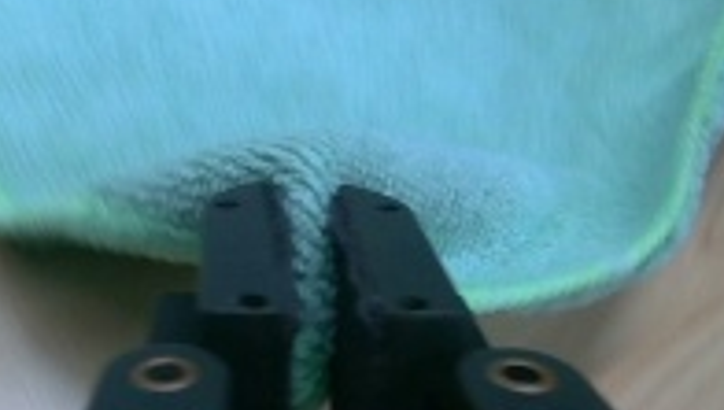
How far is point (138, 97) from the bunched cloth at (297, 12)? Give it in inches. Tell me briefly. Straight line: 2.0 inches.
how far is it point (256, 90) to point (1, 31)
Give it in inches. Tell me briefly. Best guess: 2.2 inches.
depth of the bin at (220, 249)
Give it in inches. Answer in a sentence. This photo doesn't show any bin.
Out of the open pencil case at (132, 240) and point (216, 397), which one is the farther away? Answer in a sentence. No open pencil case in view, so I can't say.
